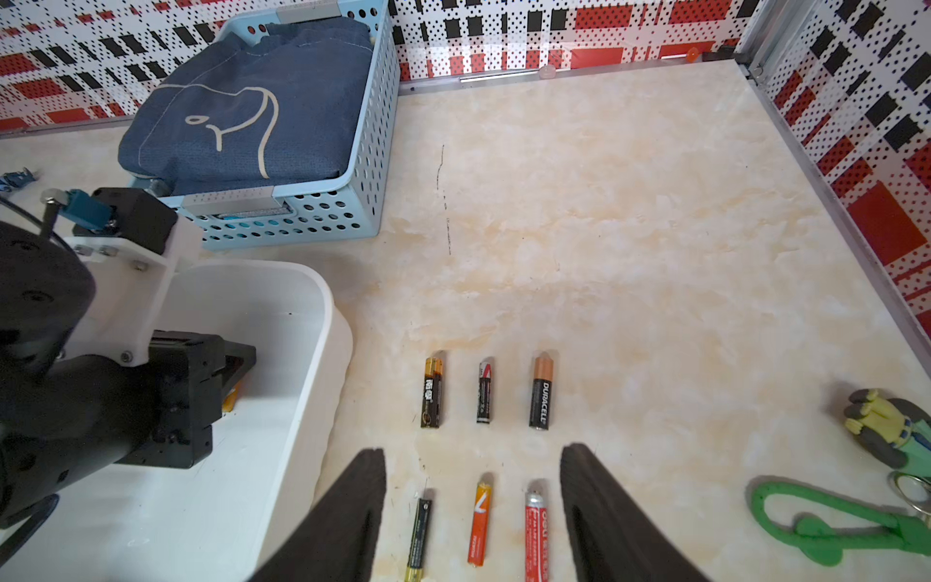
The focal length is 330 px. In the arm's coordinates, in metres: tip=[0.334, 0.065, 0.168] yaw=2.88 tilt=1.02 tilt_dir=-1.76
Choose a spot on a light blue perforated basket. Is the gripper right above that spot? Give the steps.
Light blue perforated basket: at (328, 209)
Where the gripper would land: (494, 490)
Offset right in the picture ~ -0.141 m
Offset up in the picture ~ 0.203 m
Picture right, in the arm's axes = (cos(yaw), sin(yaw)) = (cos(2.88), sin(2.88)) = (-0.966, 0.259)
Picture up, in the arm's axes = (-sin(yaw), cos(yaw)) = (-0.259, -0.966)
Move = offset right * picture right + offset up * picture up = -0.141 * (-0.966, 0.259) + 0.203 * (-0.259, -0.966) = (0.084, -0.233) m
New position = tip + move = (0.334, 0.065) + (0.084, -0.233) = (0.418, -0.168) m
Distance to move = sqrt(0.084**2 + (-0.233)**2) = 0.248 m
Lined up (within 0.02 m)? 0.248 >= 0.02, so no
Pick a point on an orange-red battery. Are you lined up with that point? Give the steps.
Orange-red battery: at (483, 493)
Where the gripper would land: (494, 490)
Offset right in the picture ~ -0.007 m
Offset up in the picture ~ -0.002 m
Picture right, in the arm's axes = (cos(yaw), sin(yaw)) = (cos(2.88), sin(2.88)) = (-0.966, 0.259)
Picture up, in the arm's axes = (-sin(yaw), cos(yaw)) = (-0.259, -0.966)
Move = offset right * picture right + offset up * picture up = -0.007 * (-0.966, 0.259) + (-0.002) * (-0.259, -0.966) = (0.007, 0.000) m
New position = tip + move = (0.334, 0.065) + (0.007, 0.000) = (0.341, 0.065) m
Distance to move = sqrt(0.007**2 + 0.000**2) = 0.007 m
Lined up (within 0.02 m)? 0.007 < 0.02, so yes
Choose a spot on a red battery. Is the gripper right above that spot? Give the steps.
Red battery: at (538, 528)
Where the gripper would land: (494, 490)
Offset right in the picture ~ 0.028 m
Offset up in the picture ~ -0.019 m
Picture right, in the arm's axes = (cos(yaw), sin(yaw)) = (cos(2.88), sin(2.88)) = (-0.966, 0.259)
Picture up, in the arm's axes = (-sin(yaw), cos(yaw)) = (-0.259, -0.966)
Move = offset right * picture right + offset up * picture up = 0.028 * (-0.966, 0.259) + (-0.019) * (-0.259, -0.966) = (-0.022, 0.026) m
New position = tip + move = (0.334, 0.065) + (-0.022, 0.026) = (0.312, 0.091) m
Distance to move = sqrt((-0.022)**2 + 0.026**2) = 0.034 m
Lined up (within 0.02 m)? 0.034 >= 0.02, so no
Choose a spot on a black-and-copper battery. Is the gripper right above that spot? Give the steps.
Black-and-copper battery: at (434, 364)
Where the gripper would land: (494, 490)
Offset right in the picture ~ -0.044 m
Offset up in the picture ~ 0.080 m
Picture right, in the arm's axes = (cos(yaw), sin(yaw)) = (cos(2.88), sin(2.88)) = (-0.966, 0.259)
Picture up, in the arm's axes = (-sin(yaw), cos(yaw)) = (-0.259, -0.966)
Move = offset right * picture right + offset up * picture up = -0.044 * (-0.966, 0.259) + 0.080 * (-0.259, -0.966) = (0.022, -0.089) m
New position = tip + move = (0.334, 0.065) + (0.022, -0.089) = (0.356, -0.024) m
Distance to move = sqrt(0.022**2 + (-0.089)**2) = 0.092 m
Lined up (within 0.02 m)? 0.092 >= 0.02, so no
